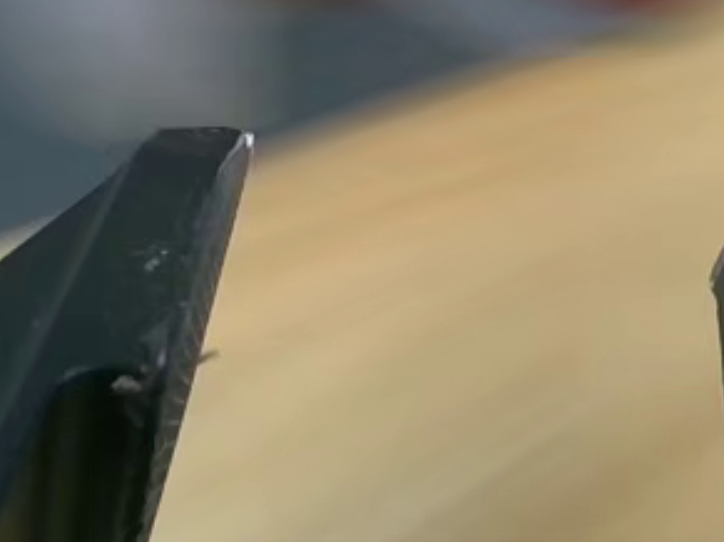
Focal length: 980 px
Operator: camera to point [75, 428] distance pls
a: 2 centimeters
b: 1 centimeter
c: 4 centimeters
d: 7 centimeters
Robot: d
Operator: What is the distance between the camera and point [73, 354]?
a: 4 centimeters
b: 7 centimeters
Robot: b
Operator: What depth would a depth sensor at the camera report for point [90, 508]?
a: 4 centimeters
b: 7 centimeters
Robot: b
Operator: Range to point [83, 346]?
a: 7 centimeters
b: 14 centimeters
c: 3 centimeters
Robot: a
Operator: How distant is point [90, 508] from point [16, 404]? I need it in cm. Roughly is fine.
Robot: 1 centimeter
